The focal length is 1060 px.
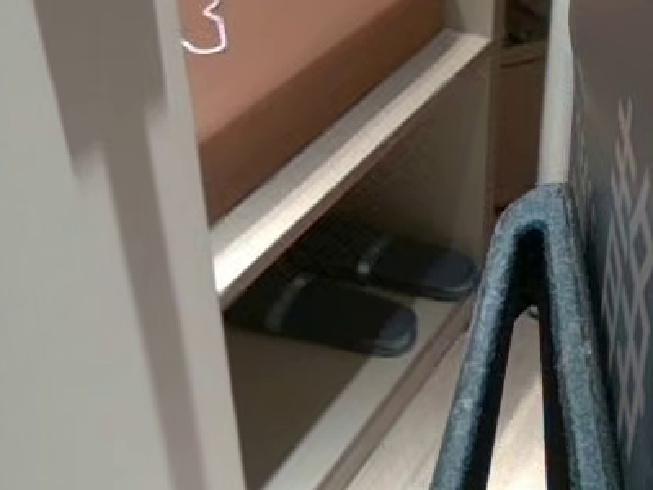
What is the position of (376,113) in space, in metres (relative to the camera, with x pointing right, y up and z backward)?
(0.056, 0.138, -1.135)

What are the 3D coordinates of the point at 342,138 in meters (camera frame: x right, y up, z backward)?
(0.019, 0.108, -1.097)

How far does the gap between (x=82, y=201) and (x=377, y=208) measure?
955mm

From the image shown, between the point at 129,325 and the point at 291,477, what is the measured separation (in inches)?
25.22

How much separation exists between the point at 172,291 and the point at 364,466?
0.701 m

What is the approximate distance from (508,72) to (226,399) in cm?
80.0

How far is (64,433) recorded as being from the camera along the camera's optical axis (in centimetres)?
61.9

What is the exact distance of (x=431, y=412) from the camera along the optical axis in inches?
53.97

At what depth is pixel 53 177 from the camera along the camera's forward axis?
54.7 cm

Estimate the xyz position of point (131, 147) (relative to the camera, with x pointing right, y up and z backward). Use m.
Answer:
(-0.101, 0.051, -0.593)

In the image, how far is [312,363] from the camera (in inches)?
54.09

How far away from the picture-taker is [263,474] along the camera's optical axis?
48.94 inches

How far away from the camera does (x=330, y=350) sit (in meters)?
1.389

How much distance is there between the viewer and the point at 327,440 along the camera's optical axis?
4.220 feet

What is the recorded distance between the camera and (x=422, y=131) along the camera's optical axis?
139.6 centimetres

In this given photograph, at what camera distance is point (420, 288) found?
56.49 inches
